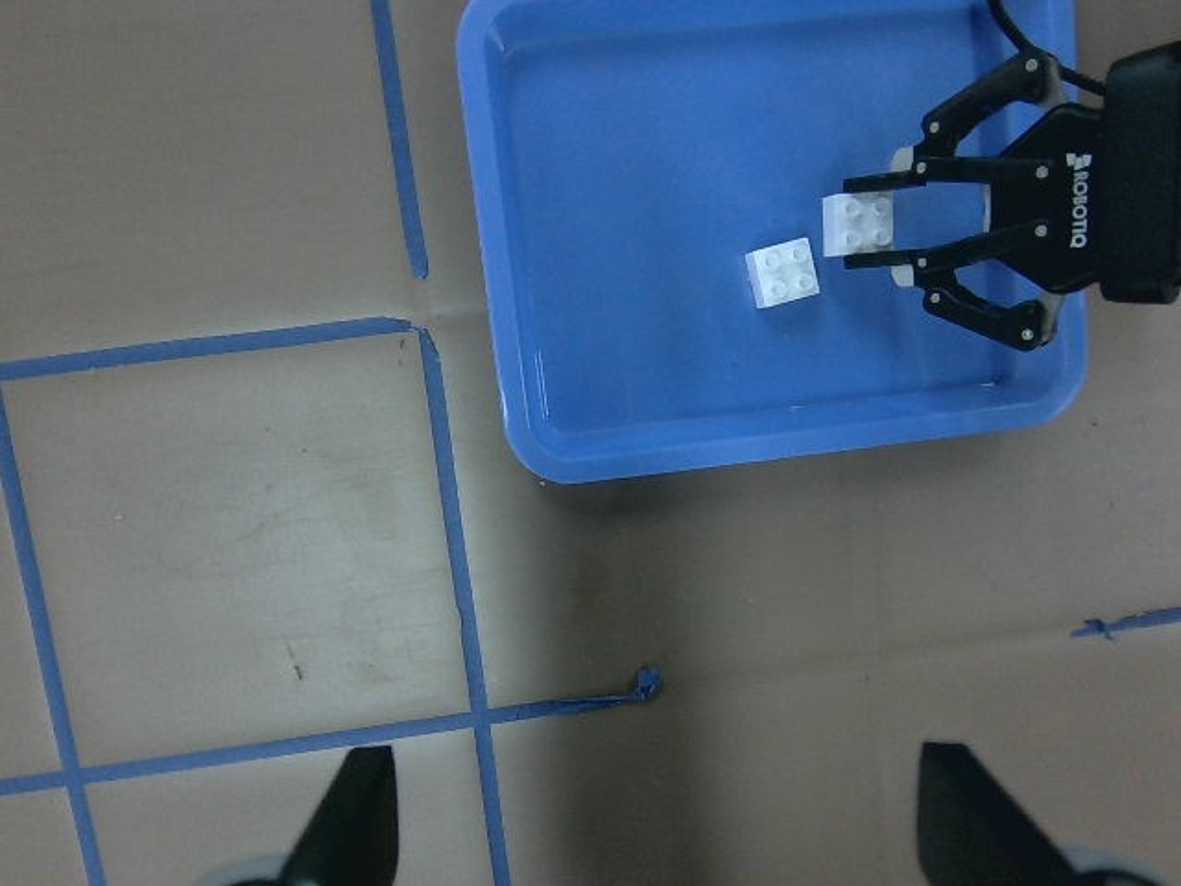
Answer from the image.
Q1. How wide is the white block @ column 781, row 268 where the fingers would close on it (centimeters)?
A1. Roughly 3.6 centimeters

